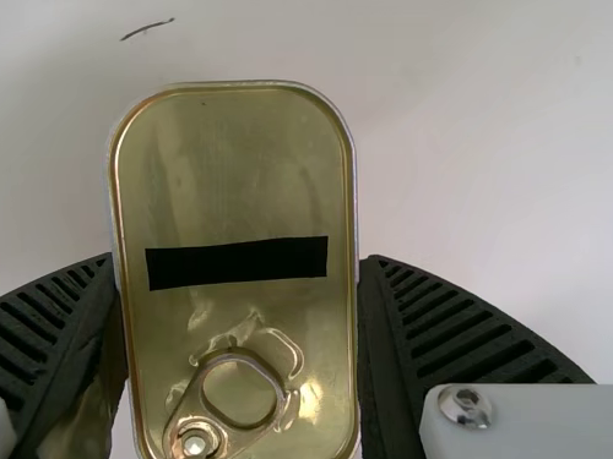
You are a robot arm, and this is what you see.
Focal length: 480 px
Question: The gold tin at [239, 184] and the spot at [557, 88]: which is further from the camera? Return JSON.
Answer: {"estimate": "spot at [557, 88]"}

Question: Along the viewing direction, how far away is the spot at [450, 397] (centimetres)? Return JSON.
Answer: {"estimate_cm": 7.0}

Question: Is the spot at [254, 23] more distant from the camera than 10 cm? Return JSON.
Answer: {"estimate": true}

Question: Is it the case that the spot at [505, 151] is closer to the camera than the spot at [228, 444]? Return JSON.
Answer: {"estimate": false}

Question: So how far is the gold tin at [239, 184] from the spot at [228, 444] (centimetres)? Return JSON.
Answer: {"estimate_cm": 6.4}

